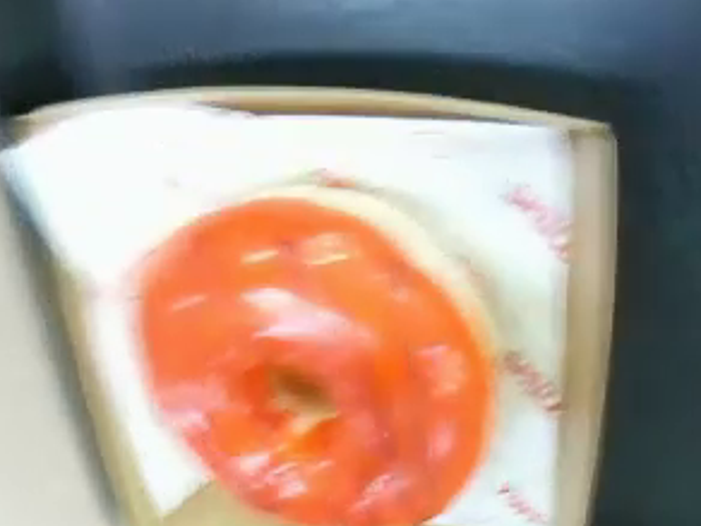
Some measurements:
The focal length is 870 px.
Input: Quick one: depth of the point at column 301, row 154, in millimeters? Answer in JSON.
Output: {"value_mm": 178}
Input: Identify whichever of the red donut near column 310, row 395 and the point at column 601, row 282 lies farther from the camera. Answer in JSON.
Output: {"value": "red donut near column 310, row 395"}
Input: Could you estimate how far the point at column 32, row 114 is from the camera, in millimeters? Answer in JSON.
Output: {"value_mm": 219}
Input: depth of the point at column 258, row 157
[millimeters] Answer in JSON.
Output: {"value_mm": 182}
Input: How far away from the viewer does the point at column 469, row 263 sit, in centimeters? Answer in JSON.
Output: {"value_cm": 17.8}
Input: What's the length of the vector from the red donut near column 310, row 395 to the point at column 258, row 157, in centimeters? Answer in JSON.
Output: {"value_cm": 5.8}
